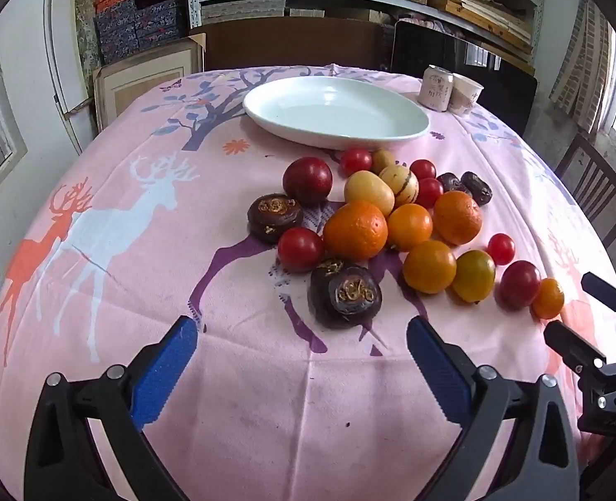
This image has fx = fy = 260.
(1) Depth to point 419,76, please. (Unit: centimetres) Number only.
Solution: 90.7
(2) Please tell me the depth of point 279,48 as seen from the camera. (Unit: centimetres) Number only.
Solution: 88.6
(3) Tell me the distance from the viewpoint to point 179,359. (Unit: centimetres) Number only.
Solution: 8.7
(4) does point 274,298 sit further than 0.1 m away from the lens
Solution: yep
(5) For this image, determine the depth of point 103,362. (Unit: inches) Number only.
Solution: 4.4
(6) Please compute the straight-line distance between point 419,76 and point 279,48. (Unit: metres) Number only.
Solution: 0.659
